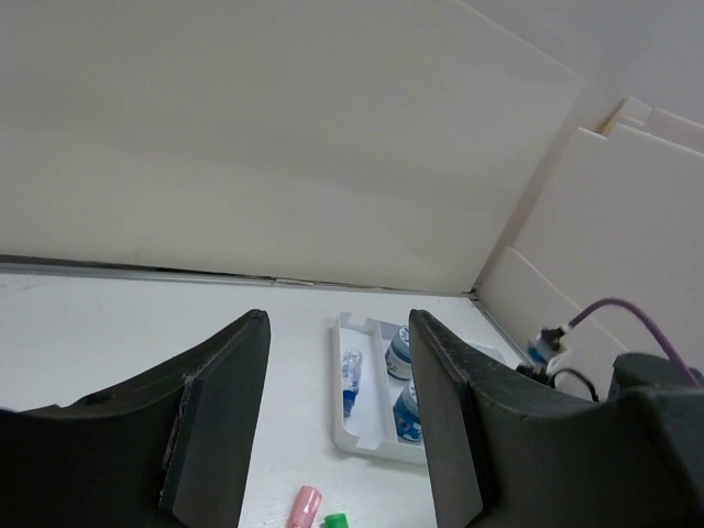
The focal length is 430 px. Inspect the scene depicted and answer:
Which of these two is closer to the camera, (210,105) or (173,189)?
(210,105)

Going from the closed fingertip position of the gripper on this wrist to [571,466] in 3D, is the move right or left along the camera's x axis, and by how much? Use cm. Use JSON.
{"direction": "right", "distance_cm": 2.9}

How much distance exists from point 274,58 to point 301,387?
0.48 meters

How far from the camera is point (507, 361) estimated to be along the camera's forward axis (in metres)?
0.91

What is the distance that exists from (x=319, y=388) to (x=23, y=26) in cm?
58.6

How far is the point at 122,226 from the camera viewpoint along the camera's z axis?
675 mm

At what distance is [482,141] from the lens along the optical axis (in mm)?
867

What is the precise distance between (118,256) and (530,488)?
76.7 cm

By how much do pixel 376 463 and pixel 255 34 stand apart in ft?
2.01

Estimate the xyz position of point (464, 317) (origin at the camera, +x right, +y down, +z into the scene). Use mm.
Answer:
(255, 110, 1003)

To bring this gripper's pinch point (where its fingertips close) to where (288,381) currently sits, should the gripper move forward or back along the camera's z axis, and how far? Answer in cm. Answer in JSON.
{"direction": "forward", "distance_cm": 48.9}

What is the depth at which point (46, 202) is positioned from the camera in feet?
2.00

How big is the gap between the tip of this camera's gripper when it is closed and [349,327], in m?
0.65

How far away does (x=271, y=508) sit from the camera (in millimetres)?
475

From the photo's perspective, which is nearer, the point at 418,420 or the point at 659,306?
the point at 418,420

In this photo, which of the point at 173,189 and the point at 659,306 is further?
the point at 659,306

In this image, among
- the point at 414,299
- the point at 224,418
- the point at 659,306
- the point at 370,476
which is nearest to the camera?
the point at 224,418

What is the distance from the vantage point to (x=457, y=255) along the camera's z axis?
1039 millimetres

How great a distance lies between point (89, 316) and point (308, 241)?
389mm

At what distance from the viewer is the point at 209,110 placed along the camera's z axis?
628 mm

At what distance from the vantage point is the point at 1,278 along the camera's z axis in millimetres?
591

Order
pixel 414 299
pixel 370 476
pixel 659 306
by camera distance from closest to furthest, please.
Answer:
pixel 370 476 → pixel 659 306 → pixel 414 299

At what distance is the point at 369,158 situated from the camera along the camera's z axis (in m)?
0.79

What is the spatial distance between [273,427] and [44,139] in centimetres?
48.6

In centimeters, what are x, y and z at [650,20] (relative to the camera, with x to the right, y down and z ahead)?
(59.1, -50.0, 85.3)

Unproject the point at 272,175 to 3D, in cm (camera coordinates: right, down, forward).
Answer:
(-14.0, -16.0, 72.7)

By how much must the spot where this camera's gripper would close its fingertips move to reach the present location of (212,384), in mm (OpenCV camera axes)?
(-24, 8, -58)
